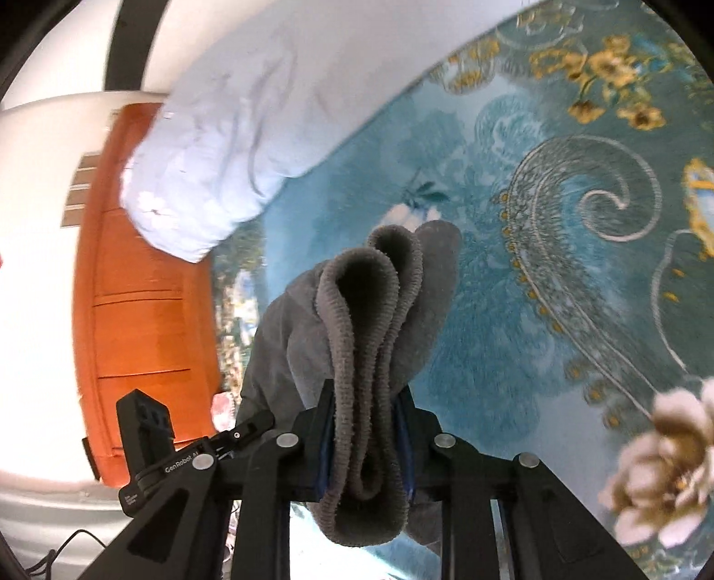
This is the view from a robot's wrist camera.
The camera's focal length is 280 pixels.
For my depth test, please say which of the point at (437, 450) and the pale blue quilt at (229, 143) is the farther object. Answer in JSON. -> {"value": "pale blue quilt at (229, 143)"}
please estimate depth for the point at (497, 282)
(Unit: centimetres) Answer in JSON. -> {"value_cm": 20.4}
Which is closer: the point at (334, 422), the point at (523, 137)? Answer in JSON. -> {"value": "point at (334, 422)"}
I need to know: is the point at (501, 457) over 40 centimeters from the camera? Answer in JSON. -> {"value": false}
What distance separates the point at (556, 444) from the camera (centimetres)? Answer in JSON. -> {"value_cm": 15.0}
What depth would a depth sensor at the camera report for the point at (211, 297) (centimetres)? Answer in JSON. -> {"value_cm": 96.4}
